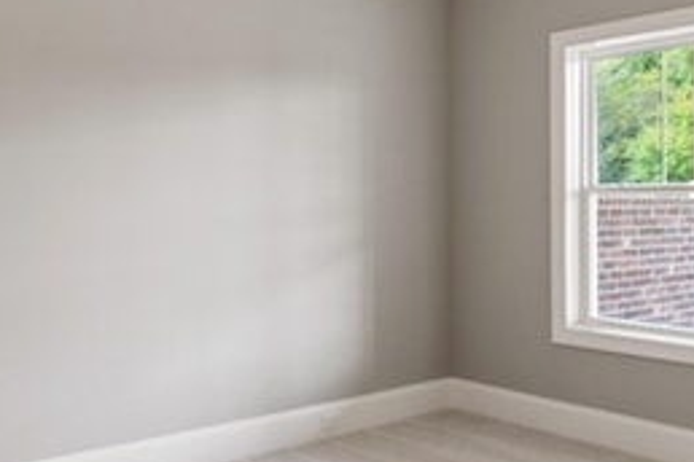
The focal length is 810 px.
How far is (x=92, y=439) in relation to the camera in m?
3.66

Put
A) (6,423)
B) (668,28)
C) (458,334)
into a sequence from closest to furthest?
(6,423) < (668,28) < (458,334)

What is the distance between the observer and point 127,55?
3.75 metres

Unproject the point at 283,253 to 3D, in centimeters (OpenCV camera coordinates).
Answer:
(-34, 12, 435)

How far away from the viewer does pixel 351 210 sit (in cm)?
469

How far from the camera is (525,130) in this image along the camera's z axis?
15.7 feet

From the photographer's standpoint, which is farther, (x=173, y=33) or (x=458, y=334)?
(x=458, y=334)

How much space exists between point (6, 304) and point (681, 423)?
3.25m

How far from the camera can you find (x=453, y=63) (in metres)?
5.19

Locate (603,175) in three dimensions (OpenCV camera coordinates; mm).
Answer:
(1443, -313, 4633)

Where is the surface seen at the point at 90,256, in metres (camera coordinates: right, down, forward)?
(-1.17, 0.11, 3.65)

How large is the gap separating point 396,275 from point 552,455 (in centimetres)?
136

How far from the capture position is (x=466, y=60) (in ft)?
16.8

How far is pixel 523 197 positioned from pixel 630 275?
75 cm

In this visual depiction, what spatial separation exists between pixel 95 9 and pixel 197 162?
860 millimetres

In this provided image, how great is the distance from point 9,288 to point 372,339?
7.04ft

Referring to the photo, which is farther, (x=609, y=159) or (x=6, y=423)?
(x=609, y=159)

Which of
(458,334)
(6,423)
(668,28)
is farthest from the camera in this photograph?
(458,334)

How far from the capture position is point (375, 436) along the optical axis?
15.0 ft

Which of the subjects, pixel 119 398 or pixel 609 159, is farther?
pixel 609 159

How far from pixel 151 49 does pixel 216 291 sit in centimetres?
123

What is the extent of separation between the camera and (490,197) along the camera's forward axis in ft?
16.4

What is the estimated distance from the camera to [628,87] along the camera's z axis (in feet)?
14.8
